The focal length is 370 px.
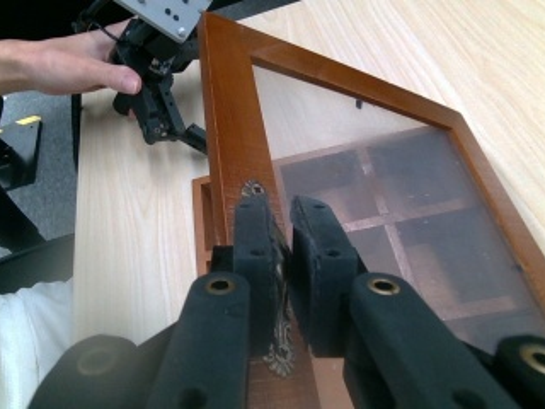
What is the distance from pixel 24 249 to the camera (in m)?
0.509

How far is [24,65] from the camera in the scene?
12.31 inches

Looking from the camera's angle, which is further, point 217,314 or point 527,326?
point 527,326

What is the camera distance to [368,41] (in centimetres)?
40.3

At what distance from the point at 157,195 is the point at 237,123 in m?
0.215

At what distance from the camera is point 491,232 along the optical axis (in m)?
0.243

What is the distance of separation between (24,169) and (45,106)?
337 millimetres

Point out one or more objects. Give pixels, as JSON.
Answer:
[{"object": "small ornate metal fitting", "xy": [258, 190]}]

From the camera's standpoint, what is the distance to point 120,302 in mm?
298

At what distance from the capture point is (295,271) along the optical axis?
0.095 m

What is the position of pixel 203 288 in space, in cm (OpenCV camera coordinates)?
(-1.3, 1.6, 6.9)

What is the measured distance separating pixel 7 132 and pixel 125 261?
1.491m

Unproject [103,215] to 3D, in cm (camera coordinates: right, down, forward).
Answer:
(-16.3, 1.1, 34.4)

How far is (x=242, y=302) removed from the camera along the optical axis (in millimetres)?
66

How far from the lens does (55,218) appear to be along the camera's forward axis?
3.903 feet

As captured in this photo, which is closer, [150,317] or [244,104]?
[244,104]

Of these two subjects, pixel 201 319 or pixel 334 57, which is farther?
pixel 334 57

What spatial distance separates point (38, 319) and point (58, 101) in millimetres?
1401
